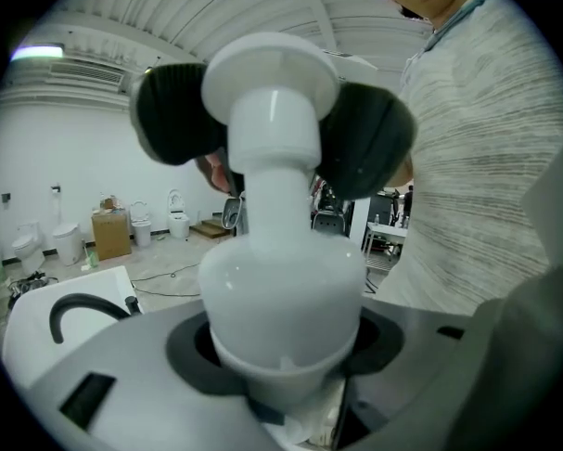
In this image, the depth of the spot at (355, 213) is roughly 2.09 m.
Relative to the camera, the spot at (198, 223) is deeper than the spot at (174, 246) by 1.22 m.
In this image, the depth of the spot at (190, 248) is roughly 2.26 m.
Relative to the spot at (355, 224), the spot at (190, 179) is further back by 0.91 m.
